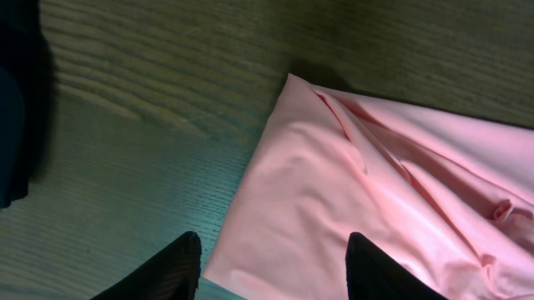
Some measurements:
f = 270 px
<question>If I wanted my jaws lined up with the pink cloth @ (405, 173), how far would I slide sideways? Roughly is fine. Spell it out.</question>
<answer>right: ten centimetres</answer>
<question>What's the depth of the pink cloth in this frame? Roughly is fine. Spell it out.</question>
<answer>twenty centimetres</answer>
